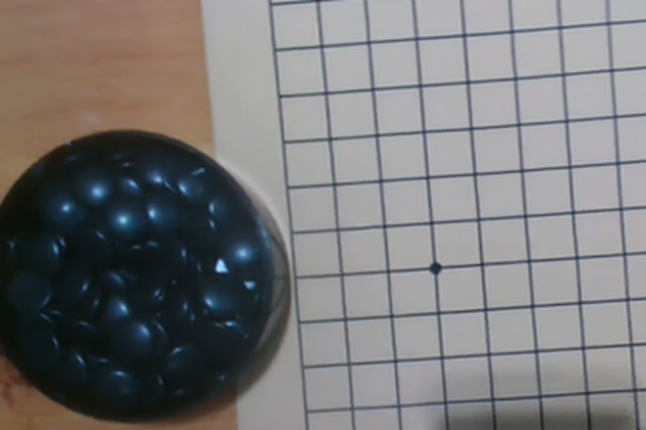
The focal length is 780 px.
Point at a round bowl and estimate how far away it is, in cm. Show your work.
Location: (132, 275)
Edge pixels: (21, 175), (238, 380)
Size in the image = √((238 − 21)² + (380 − 175)²) = 299 px
True size ≈ 13.3 cm
Distance = focal length × true size ÷ size in the image = 780 × 13.3 ÷ 299 = 34.7 cm
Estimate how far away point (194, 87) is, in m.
0.393
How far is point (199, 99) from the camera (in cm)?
39.3
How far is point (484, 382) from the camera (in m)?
0.393
